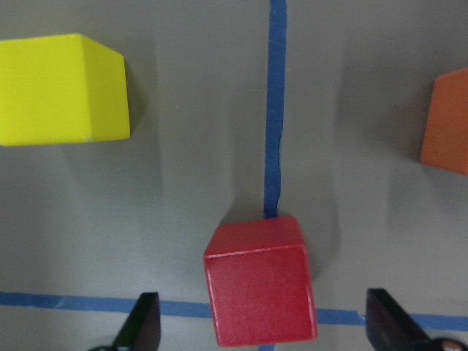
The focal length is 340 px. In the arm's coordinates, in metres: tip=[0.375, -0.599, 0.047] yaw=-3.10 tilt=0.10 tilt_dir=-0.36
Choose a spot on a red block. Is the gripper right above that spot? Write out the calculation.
Red block: pixel (257, 272)
Spot straight below the gripper: (260, 297)
Offset right in the picture ≈ -0.001 m
Offset up in the picture ≈ 0.012 m
Picture right, in the arm's axes = (cos(yaw), sin(yaw)) = (cos(-3.10), sin(-3.10)) = (-0.999, -0.042)
Picture up, in the arm's axes = (-sin(yaw), cos(yaw)) = (0.042, -0.999)
Move = offset right × picture right + offset up × picture up = -0.001 × (-0.999, -0.042) + 0.012 × (0.042, -0.999) = (0.002, -0.012) m
New position = tip + move = (0.375, -0.599) + (0.002, -0.012) = (0.377, -0.611) m
Distance to move = √(0.002² + (-0.012)²) = 0.012 m
Lined up (within 0.02 m)? 0.012 < 0.02, so yes
